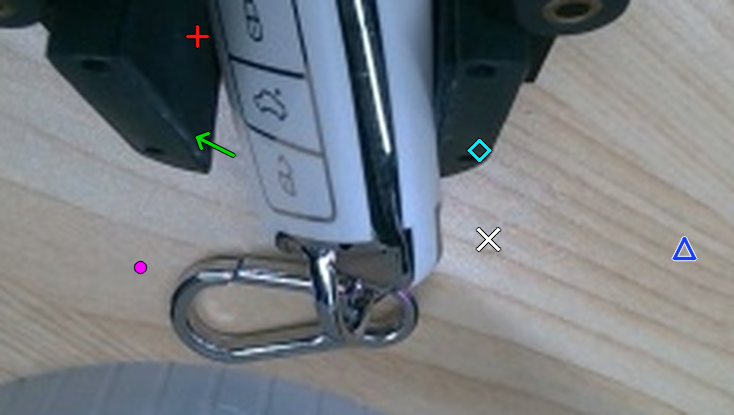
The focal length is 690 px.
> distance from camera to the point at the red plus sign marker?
The range from the camera to the point at the red plus sign marker is 0.084 m.
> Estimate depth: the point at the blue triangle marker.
By my estimate, the point at the blue triangle marker is 0.130 m from the camera.
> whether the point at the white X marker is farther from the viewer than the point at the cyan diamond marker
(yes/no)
Yes
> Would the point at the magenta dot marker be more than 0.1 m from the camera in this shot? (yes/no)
Yes
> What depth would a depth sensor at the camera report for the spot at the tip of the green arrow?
The distance between the lens and the spot at the tip of the green arrow is 0.086 m.
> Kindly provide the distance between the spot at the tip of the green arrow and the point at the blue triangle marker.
As the crow flies, the spot at the tip of the green arrow to the point at the blue triangle marker is 0.094 m.
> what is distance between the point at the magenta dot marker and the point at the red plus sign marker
Between the point at the magenta dot marker and the point at the red plus sign marker, the distance is 0.060 m.
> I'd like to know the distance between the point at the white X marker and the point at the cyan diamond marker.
The estimated distance from the point at the cyan diamond marker to the point at the white X marker is 0.041 m.
